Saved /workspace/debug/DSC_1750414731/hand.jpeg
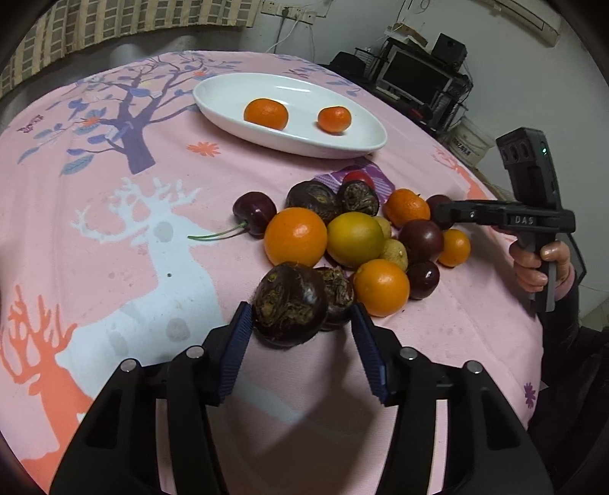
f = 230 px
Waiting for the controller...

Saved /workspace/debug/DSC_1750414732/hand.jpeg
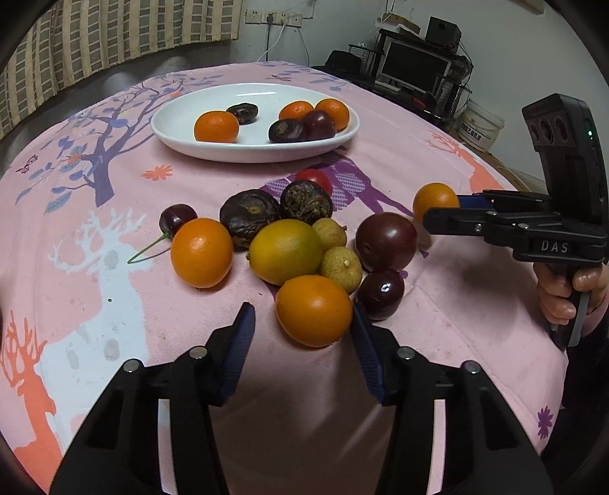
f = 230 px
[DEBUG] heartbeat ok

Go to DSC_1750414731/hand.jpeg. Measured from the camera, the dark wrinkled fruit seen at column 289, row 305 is 101 millimeters away.
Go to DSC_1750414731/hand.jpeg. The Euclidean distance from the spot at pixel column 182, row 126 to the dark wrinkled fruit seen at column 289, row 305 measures 232 millimeters.
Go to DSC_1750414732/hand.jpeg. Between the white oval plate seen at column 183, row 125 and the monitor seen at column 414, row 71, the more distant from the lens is the monitor.
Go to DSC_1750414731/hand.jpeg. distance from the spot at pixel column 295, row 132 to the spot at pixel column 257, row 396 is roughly 261 millimeters
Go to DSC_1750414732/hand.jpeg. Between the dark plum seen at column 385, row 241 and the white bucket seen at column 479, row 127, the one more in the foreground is the dark plum.
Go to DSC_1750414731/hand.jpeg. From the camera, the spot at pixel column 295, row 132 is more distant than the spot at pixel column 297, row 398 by 147 millimeters.
